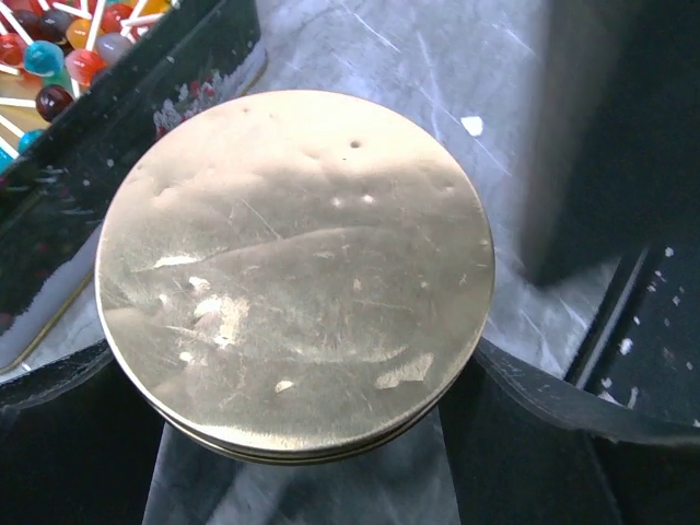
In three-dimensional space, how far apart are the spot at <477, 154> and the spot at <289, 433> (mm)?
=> about 142 mm
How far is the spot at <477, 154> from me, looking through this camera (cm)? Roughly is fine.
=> about 19 cm
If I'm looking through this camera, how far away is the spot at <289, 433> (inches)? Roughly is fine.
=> about 3 in
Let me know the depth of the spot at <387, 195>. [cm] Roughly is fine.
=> about 10 cm
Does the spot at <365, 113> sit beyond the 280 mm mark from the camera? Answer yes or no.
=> no
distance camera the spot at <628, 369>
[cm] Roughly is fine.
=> about 15 cm
